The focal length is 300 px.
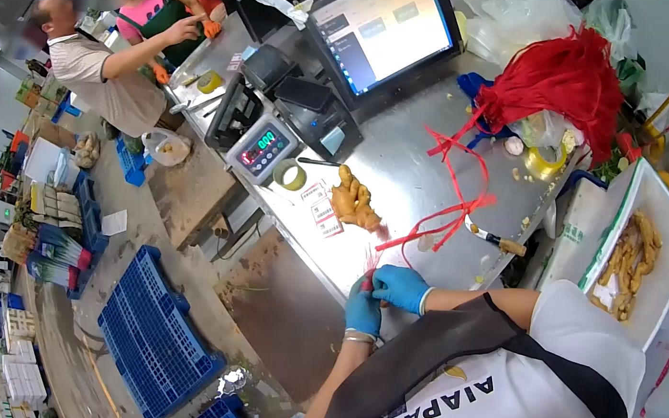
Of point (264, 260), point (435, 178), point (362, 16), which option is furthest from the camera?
point (264, 260)

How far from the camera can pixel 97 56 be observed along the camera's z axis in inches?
28.79

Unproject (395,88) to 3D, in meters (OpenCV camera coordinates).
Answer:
(0.195, -0.373, 0.851)

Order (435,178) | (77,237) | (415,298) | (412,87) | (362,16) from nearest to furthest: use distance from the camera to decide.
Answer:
(415,298)
(362,16)
(435,178)
(412,87)
(77,237)

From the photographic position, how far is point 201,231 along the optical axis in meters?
1.294

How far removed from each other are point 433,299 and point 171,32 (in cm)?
115.8

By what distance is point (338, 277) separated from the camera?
2.500 ft

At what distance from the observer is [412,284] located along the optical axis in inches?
20.70

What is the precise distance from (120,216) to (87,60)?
6.993 feet

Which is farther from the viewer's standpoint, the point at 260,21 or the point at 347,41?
the point at 260,21

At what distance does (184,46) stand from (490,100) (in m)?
1.380

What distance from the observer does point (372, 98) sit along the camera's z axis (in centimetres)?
87.0

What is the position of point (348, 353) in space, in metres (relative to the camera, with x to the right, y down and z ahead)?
(0.028, 0.261, 0.486)

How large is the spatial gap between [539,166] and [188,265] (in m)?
2.108

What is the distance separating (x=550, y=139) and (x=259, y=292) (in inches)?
43.04

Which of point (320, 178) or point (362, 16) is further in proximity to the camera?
point (320, 178)

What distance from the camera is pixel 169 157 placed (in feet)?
4.144

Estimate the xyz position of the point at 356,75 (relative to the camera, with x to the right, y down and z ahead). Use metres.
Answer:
(0.065, -0.360, 0.738)

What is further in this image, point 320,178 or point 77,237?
point 77,237

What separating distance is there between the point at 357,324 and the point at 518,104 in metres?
0.636

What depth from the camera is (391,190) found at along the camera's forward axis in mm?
789

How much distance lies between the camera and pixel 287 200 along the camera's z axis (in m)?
0.873

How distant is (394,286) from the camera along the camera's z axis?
21.40 inches
